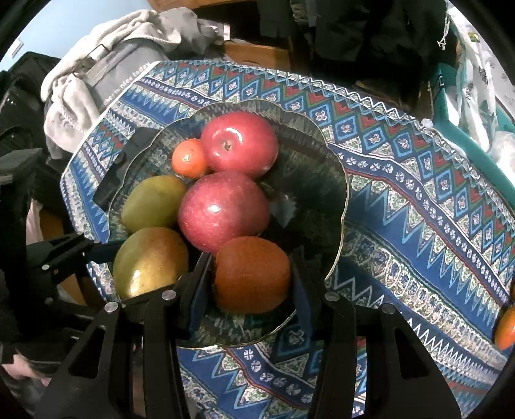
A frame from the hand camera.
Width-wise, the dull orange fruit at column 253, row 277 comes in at 3.8 cm.
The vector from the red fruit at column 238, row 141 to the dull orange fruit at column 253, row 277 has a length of 11.7 cm.
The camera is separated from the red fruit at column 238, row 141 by 16.4 cm.
